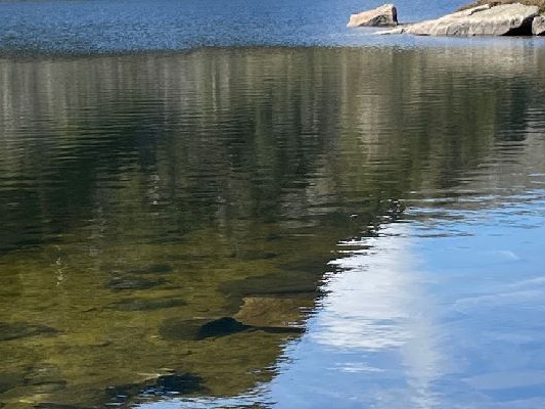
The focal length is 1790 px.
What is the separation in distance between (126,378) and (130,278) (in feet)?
24.4

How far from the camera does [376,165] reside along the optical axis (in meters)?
45.1

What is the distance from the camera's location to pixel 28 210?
37.3 m

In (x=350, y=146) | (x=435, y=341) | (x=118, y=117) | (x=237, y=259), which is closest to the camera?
(x=435, y=341)

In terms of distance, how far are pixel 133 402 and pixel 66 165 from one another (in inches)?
1051

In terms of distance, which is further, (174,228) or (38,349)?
(174,228)

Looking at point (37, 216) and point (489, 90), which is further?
point (489, 90)

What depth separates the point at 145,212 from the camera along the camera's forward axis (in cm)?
3651

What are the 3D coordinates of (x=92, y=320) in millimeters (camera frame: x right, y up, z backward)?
(-2500, -1612, -24866)

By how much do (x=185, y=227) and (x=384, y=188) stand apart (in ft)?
23.6

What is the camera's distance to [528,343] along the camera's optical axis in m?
22.4

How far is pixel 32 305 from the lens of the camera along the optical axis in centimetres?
2623

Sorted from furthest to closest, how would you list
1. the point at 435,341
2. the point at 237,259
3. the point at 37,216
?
the point at 37,216, the point at 237,259, the point at 435,341

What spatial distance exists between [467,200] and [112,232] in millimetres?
8016

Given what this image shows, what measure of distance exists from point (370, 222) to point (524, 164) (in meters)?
11.1

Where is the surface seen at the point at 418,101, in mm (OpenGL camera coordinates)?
(5486, 3857, -67312)

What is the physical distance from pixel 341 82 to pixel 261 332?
5634 cm

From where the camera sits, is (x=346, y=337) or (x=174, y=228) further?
(x=174, y=228)

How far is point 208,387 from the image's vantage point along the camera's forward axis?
2057cm

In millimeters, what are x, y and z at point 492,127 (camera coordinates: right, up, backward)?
(6796, 2387, -55481)

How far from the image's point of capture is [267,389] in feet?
66.7

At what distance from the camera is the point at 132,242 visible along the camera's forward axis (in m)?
32.3

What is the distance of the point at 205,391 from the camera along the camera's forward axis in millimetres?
20384
